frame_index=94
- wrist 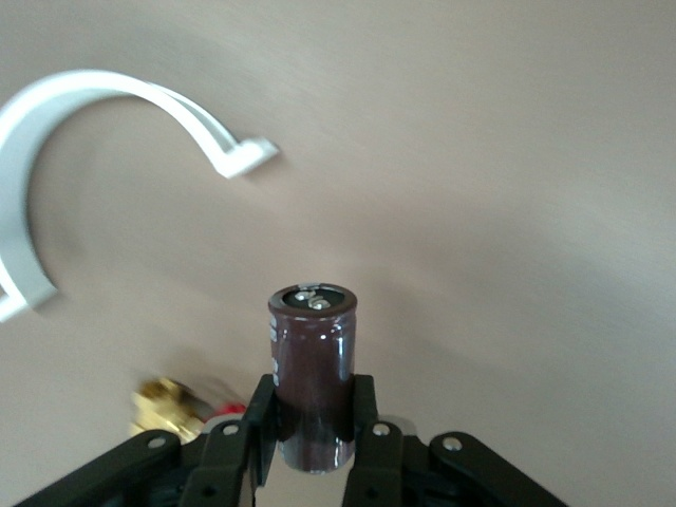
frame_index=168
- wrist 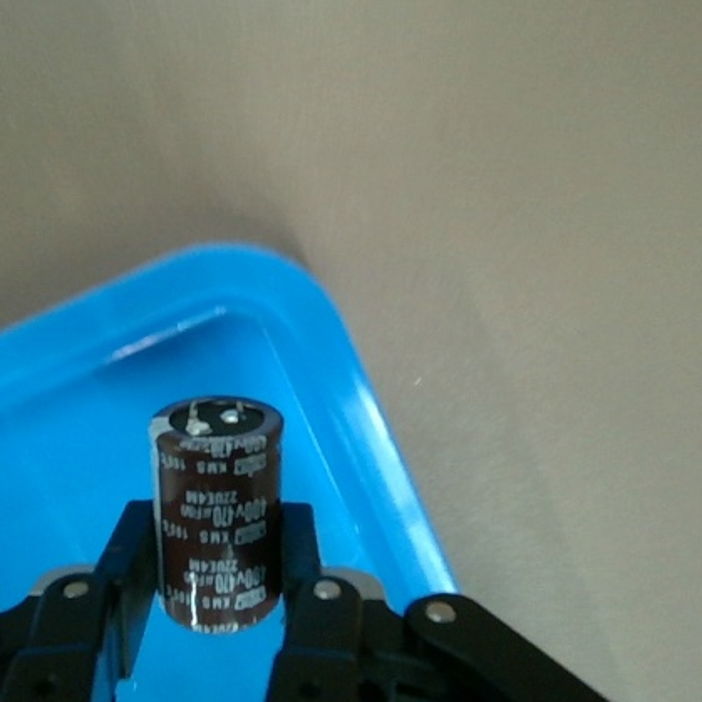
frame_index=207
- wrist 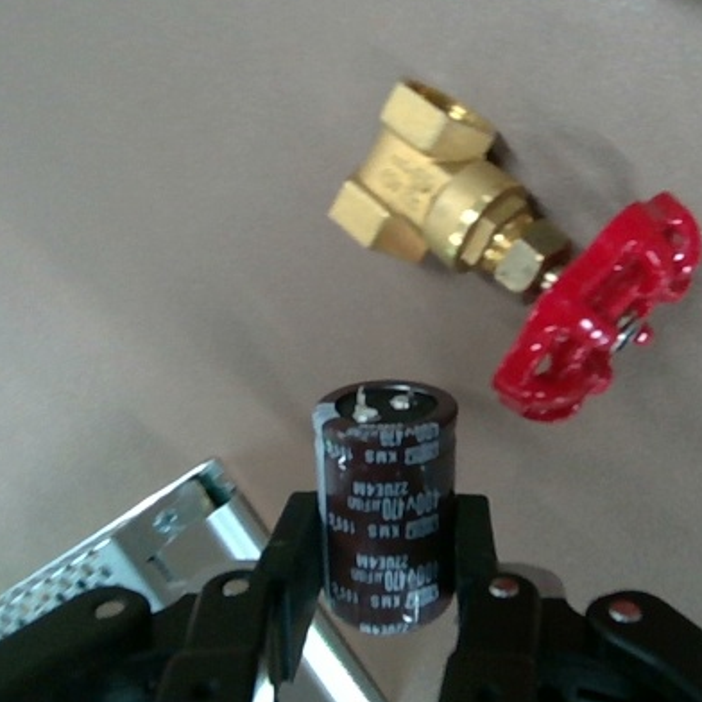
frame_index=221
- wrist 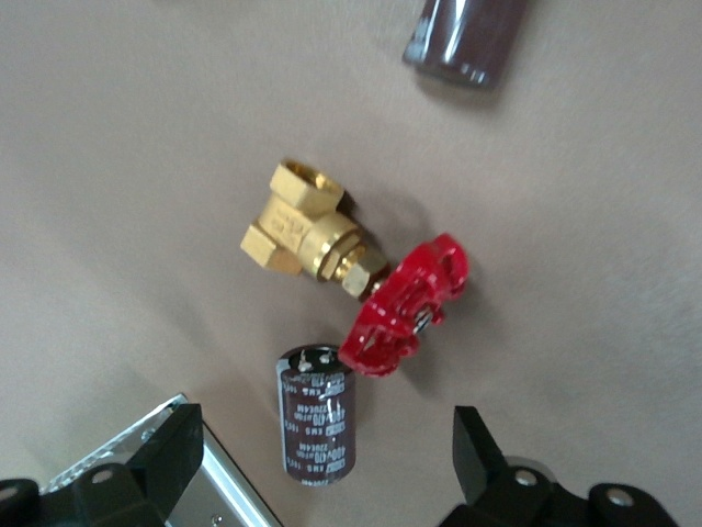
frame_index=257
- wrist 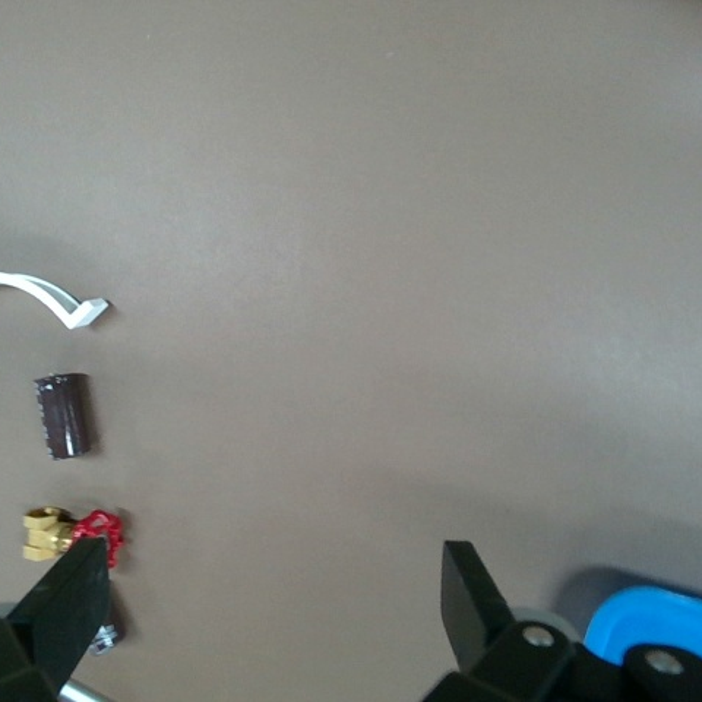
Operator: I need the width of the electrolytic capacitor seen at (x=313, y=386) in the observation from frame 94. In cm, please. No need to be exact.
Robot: 3 centimeters
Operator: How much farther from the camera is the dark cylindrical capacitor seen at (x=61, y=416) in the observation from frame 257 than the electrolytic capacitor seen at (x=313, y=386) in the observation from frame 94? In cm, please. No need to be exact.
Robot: 28 centimeters
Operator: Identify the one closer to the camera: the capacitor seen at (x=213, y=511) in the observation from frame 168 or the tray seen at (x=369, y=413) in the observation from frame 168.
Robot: the capacitor
